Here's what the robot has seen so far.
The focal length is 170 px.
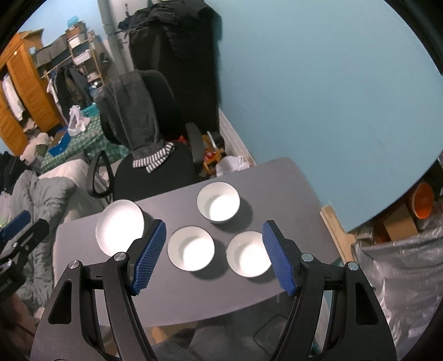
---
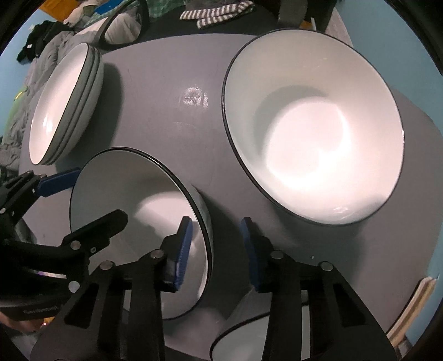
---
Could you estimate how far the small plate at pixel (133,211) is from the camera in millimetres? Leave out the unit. 136
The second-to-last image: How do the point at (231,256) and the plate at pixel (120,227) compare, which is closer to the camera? point at (231,256)
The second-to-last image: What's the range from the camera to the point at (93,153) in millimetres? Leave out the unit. 1354
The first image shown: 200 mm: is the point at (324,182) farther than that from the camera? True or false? true
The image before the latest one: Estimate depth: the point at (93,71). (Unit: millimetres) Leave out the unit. 1406
